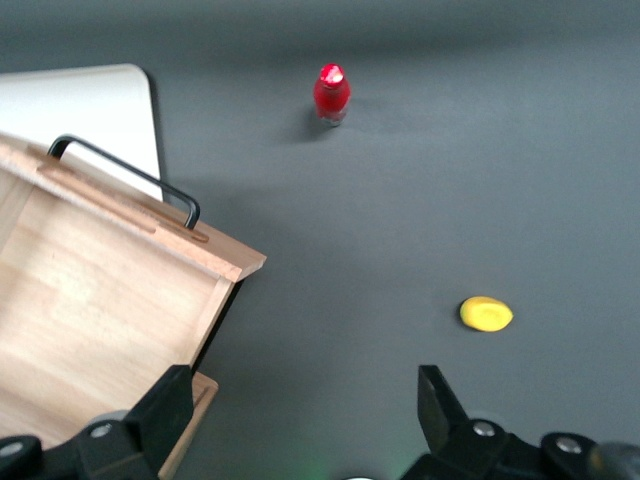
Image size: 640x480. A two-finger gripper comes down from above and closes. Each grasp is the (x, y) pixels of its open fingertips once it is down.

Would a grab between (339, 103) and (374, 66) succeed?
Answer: No

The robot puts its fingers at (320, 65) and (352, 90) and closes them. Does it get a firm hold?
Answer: Yes

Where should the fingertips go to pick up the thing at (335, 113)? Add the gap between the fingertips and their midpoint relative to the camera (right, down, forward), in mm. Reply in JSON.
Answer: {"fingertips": [[312, 101], [357, 71]], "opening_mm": 70, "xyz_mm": [13, -199, 497]}

